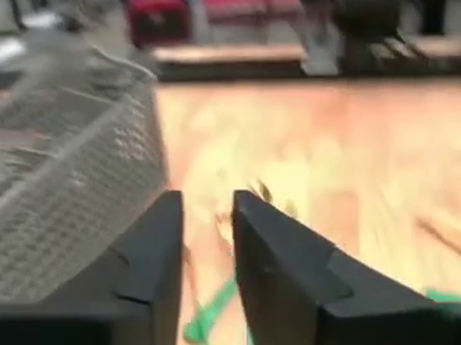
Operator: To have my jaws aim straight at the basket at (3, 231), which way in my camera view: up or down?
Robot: down
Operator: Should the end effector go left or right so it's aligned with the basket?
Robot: left
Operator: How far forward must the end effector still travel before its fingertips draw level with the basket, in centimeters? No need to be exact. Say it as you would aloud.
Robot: nineteen centimetres
